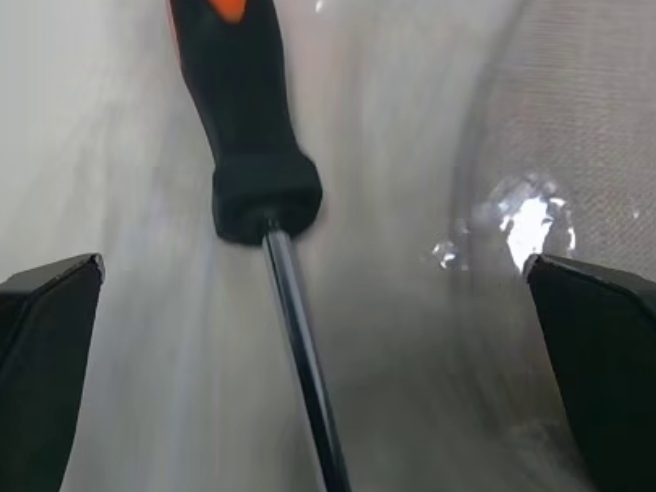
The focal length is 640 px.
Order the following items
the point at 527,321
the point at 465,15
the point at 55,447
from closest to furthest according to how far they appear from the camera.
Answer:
the point at 55,447 → the point at 527,321 → the point at 465,15

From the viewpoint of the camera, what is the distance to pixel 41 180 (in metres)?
0.13

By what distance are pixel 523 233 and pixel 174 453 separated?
0.237ft

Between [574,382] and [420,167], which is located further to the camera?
[420,167]

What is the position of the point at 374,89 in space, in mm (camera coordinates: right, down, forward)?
(10, -35, 142)

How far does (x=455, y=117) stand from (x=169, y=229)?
63 mm

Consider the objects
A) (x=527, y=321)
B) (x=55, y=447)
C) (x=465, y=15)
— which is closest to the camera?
(x=55, y=447)

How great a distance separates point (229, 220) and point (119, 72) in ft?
0.17

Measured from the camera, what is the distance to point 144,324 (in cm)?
11.5

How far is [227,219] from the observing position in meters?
0.12

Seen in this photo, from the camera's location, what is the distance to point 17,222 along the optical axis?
0.12 metres

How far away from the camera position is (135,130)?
13.5 cm

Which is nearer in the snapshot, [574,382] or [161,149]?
[574,382]

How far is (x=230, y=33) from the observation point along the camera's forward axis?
137mm

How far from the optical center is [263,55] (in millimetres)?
137

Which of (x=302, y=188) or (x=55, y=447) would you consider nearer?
(x=55, y=447)

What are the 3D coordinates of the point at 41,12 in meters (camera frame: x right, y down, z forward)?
(-0.071, -0.058, 0.152)

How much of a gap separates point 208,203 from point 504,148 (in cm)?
5.9

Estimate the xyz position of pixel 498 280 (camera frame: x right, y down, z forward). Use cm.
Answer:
(2.9, 0.6, 11.4)

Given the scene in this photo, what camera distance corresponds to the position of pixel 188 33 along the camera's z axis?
0.451ft

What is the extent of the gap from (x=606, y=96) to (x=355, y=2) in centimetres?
6.5

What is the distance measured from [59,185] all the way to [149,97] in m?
0.03

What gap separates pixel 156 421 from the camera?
0.11 meters
